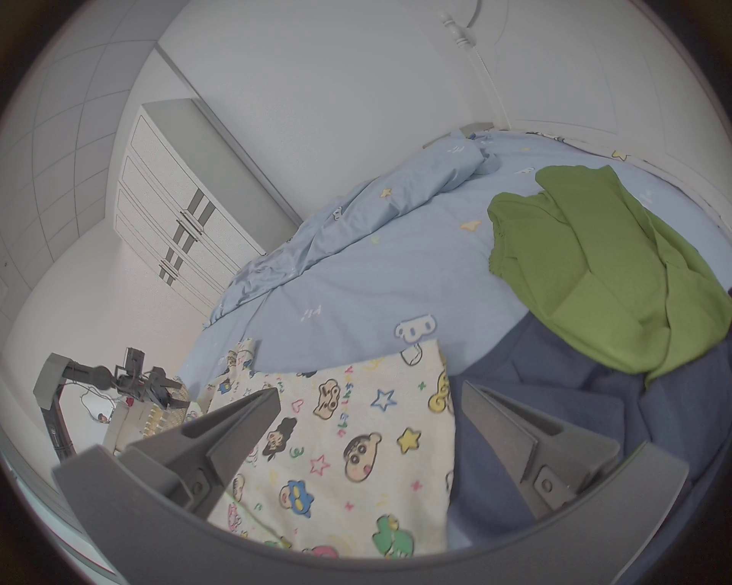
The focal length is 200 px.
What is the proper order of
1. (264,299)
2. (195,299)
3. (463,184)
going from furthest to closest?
(195,299)
(264,299)
(463,184)

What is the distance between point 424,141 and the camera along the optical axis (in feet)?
3.640

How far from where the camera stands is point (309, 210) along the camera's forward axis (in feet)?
5.117

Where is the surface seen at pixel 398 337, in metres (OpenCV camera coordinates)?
(0.040, 0.053, 0.231)

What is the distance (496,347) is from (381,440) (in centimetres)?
13.2

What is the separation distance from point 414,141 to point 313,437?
1.558 m

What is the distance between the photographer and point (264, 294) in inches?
27.01

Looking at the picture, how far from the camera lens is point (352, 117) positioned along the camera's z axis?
3.431ft

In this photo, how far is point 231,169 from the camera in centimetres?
115.1

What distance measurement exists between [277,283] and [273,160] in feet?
4.060

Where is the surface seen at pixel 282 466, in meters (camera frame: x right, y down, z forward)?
(-0.098, 0.206, 0.177)

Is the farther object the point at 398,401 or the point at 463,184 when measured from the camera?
the point at 463,184

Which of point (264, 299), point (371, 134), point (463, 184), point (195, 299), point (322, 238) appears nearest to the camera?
point (463, 184)

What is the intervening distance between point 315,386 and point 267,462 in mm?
125

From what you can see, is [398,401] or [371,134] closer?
[398,401]

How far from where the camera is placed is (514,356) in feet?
0.444

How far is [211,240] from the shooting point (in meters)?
1.216

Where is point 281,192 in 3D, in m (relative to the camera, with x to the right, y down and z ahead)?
(-0.698, -0.831, 1.464)

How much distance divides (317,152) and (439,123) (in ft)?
2.856

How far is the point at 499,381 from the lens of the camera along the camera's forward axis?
12.9 centimetres

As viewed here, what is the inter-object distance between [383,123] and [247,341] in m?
1.449

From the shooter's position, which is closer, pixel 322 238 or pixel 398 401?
pixel 398 401

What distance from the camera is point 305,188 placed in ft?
4.702
